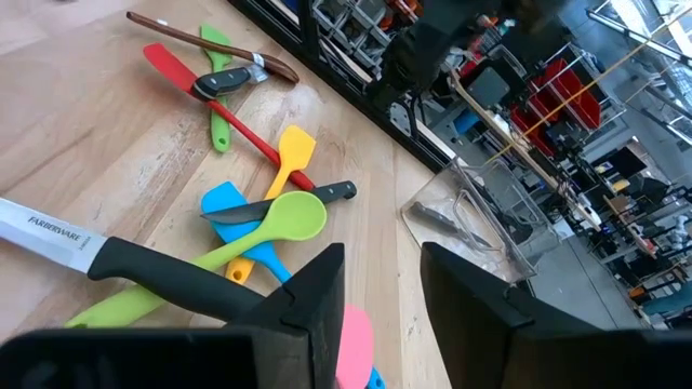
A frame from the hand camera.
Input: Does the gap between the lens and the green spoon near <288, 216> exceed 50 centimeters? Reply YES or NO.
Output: NO
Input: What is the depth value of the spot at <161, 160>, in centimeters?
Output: 26.8 centimeters
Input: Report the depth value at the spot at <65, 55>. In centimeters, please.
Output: 26.4 centimeters
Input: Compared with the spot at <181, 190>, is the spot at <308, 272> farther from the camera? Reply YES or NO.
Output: NO
